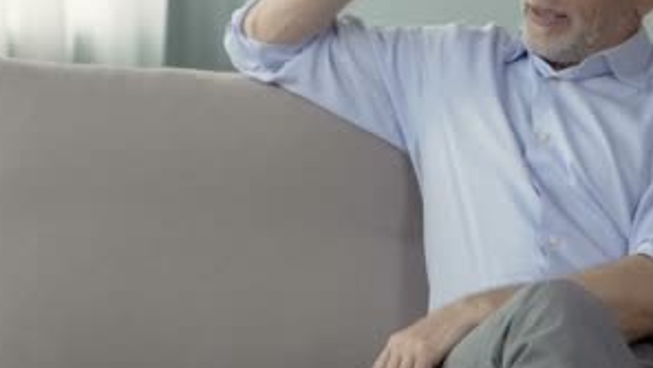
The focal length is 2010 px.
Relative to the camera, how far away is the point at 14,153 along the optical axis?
251 cm

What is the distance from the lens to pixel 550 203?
2.54m

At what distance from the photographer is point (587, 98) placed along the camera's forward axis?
102 inches

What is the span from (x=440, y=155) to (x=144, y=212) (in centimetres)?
38

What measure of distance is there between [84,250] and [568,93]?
66cm

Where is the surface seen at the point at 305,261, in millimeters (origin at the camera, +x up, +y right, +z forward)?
(-96, -26, 2503)

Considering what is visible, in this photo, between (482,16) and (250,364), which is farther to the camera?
(482,16)

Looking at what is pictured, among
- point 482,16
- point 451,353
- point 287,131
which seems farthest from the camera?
point 482,16

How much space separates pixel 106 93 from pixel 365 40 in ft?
1.16

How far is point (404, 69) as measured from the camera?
262 centimetres

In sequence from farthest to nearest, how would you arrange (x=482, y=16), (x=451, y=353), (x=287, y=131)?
(x=482, y=16) → (x=287, y=131) → (x=451, y=353)

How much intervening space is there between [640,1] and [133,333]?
0.82 meters

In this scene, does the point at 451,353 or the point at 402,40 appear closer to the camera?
the point at 451,353

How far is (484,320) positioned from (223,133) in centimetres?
52

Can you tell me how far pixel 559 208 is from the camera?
2.54m

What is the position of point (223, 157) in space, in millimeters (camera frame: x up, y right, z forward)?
(33, -130, 2532)

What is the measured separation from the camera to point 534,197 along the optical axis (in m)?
2.54

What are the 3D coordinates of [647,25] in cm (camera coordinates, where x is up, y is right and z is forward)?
(40, 82, 510)

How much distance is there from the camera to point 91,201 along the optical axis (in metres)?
2.49

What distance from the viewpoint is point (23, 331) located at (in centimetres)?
244

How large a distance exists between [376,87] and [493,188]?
0.66 feet

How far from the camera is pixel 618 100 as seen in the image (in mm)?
2591

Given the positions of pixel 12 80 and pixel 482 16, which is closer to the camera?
pixel 12 80
